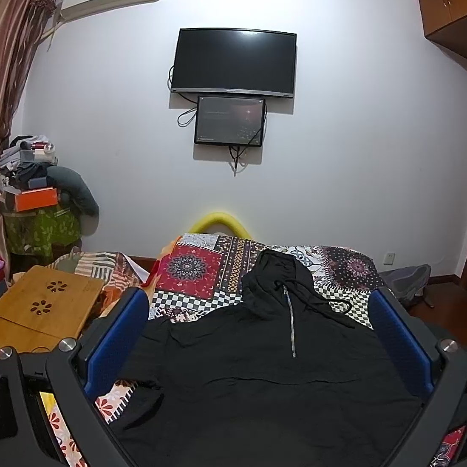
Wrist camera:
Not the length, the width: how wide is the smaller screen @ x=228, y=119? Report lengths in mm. ~390 mm.
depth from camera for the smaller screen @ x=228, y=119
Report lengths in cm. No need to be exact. ~137 cm.
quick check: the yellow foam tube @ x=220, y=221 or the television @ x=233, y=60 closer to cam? The television.
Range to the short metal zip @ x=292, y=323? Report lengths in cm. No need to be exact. ~52 cm.
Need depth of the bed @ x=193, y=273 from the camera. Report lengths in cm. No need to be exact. ~70 cm.
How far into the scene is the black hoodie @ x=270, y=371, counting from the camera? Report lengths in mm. ~398 mm.
